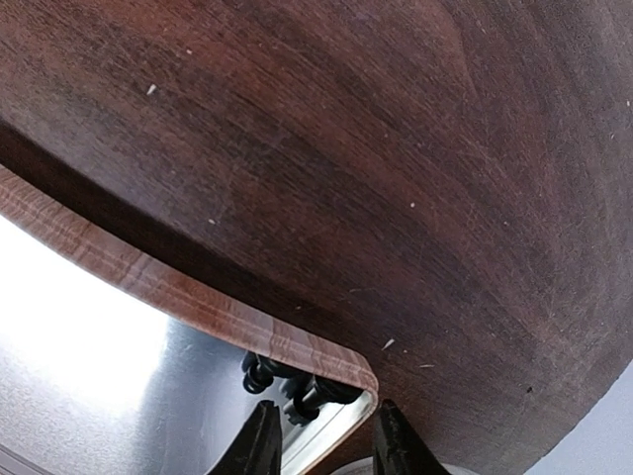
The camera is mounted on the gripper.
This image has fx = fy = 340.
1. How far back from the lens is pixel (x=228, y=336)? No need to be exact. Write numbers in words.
Seventy-nine millimetres
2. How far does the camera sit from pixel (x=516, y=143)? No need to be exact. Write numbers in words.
Ninety-six millimetres
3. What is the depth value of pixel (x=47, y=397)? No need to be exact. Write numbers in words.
Ninety-three millimetres
